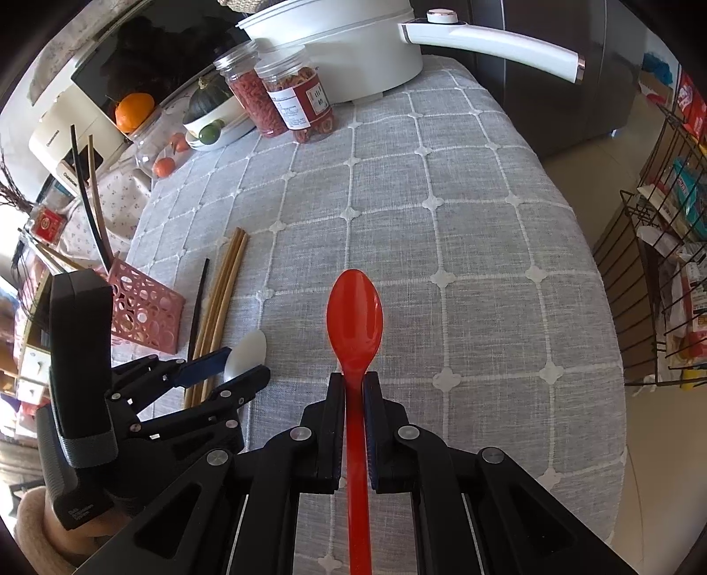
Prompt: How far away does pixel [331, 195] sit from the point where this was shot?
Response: 0.238 meters

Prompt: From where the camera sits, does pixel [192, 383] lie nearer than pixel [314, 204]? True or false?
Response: true

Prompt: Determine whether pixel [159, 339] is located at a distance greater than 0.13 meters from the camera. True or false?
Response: true

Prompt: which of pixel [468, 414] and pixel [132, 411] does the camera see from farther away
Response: pixel [468, 414]

